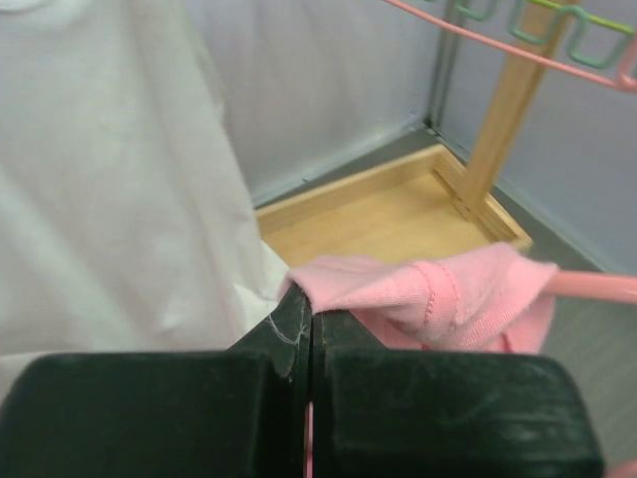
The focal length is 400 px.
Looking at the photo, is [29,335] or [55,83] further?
[55,83]

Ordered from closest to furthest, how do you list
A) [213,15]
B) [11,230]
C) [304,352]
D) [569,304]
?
[304,352], [11,230], [213,15], [569,304]

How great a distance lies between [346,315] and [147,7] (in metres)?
0.320

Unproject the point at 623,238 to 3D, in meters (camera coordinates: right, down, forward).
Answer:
(0.465, -0.001, 0.610)

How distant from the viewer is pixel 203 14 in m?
0.481

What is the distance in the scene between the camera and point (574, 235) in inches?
25.08

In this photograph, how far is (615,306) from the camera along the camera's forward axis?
56.2 centimetres

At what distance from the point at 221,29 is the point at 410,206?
39.2cm

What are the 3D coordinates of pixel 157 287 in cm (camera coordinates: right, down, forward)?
(-11.5, 3.5, 28.6)

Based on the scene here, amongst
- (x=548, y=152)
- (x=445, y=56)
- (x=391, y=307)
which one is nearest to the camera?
(x=391, y=307)

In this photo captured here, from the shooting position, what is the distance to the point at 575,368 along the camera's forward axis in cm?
51.5

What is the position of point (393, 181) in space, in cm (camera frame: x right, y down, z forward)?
(13.0, -9.9, 70.4)

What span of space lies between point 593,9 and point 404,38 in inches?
10.56

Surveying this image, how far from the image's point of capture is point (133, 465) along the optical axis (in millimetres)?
29

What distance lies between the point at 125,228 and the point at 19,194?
0.293 ft

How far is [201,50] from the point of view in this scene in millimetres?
457

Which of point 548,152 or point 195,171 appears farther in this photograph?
point 548,152

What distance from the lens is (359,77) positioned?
0.682m

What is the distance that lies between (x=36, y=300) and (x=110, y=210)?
0.081 metres

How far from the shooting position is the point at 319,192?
2.158ft

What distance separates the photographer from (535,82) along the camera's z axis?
1.443 ft

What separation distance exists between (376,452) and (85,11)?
265 mm

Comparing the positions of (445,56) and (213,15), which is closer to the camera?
(213,15)
